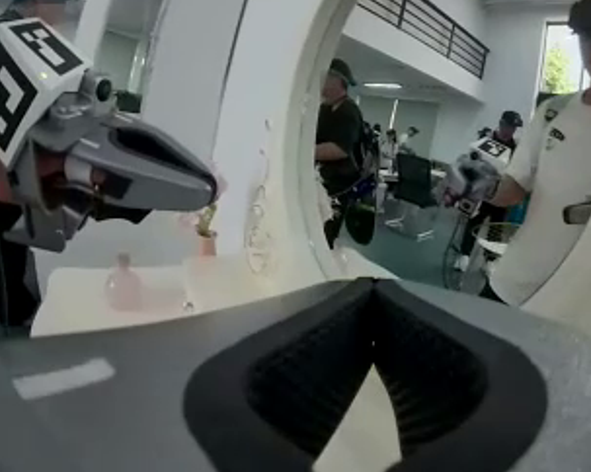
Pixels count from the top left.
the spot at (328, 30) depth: 0.405 m
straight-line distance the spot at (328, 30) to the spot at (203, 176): 0.355 m
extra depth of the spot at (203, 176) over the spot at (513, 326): 0.162 m
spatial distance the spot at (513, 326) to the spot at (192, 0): 1.115 m
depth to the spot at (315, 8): 0.386 m
